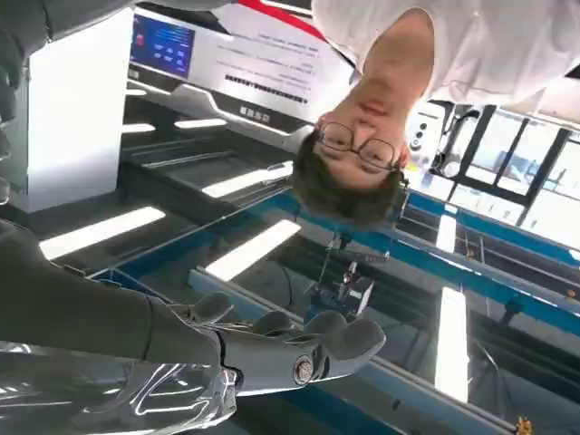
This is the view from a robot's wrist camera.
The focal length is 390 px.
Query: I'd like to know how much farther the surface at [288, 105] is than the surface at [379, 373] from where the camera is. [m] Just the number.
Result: 4.72
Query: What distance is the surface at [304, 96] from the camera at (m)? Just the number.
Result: 6.93
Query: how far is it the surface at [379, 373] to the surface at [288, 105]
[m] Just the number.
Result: 5.57
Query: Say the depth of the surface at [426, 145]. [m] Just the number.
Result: 1.84
